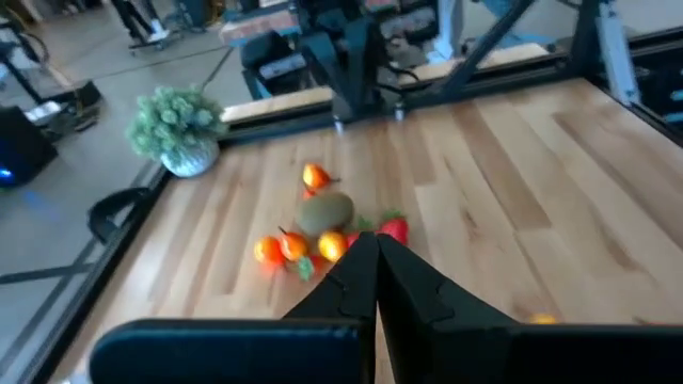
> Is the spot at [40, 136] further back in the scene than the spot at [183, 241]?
Yes
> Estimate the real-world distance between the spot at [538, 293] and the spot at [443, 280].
0.301 m
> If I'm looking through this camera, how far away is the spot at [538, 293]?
0.318 m
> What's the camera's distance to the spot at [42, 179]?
2.890 m
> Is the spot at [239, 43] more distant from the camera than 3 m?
No
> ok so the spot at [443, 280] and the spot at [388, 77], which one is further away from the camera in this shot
The spot at [388, 77]
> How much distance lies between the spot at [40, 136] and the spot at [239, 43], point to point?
2.690 m
